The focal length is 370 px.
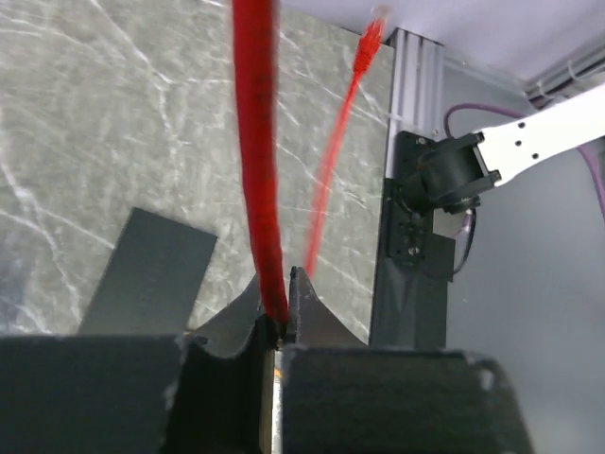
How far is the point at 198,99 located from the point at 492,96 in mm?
506

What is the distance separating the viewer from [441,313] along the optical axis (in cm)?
52.3

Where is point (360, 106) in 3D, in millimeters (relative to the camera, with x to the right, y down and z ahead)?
(91, -188, 564)

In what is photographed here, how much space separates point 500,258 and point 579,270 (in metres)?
0.17

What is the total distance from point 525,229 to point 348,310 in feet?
1.15

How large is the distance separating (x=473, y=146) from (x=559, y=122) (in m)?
0.08

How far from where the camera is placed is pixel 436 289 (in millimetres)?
529

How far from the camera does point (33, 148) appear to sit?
41.5cm

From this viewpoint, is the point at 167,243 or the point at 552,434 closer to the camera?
the point at 167,243

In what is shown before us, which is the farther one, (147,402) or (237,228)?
(237,228)

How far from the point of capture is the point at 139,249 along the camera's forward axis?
40.2 centimetres

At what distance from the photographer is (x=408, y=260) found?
0.52 metres

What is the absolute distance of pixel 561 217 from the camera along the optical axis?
643 millimetres

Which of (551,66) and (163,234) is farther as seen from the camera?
(551,66)

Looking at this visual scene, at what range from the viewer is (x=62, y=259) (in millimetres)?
400

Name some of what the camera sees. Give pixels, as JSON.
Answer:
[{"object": "red cable", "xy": [258, 143]}]

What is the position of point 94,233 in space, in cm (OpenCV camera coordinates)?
(-23.4, 0.4, 41.4)

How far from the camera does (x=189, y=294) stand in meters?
0.41
